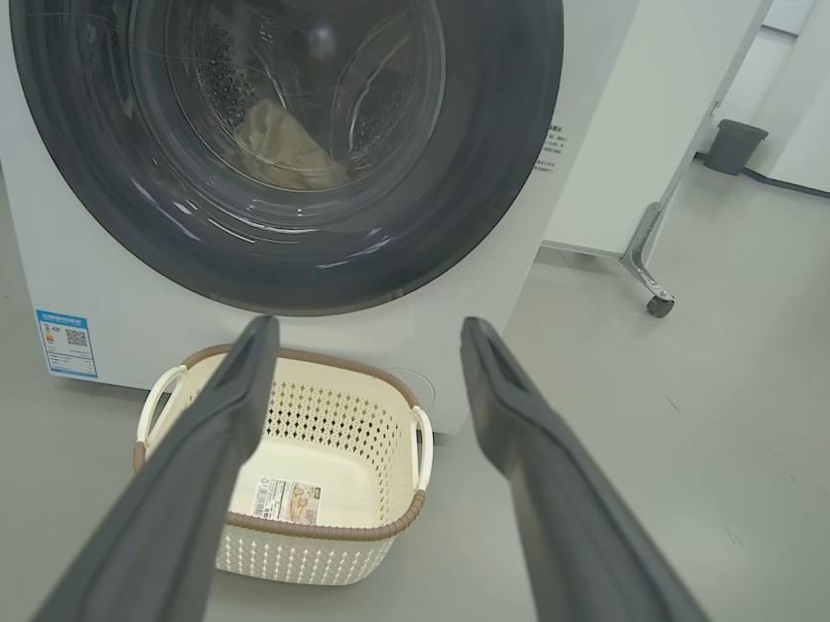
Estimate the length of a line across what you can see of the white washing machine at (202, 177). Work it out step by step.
Actual span ≈ 59.2 cm
Edges: (6, 177), (565, 177)
Span in pixels = 565 - 6 = 559 px
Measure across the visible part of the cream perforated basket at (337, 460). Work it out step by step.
Actual span ≈ 24.1 cm
Edges: (306, 583), (362, 365)
Span in pixels = √((362 - 306)² + (583 - 365)²) = 225 px
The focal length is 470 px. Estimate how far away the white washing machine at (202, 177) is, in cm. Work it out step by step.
Distance = focal length · actual span / span in pixels = 470 · 59.2 / 559 = 49.8 cm
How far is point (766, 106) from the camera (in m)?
3.21
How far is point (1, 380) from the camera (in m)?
0.66
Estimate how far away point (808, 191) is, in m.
3.21
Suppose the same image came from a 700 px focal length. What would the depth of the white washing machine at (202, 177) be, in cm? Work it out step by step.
Distance = focal length · actual span / span in pixels = 700 · 59.2 / 559 = 74.1 cm
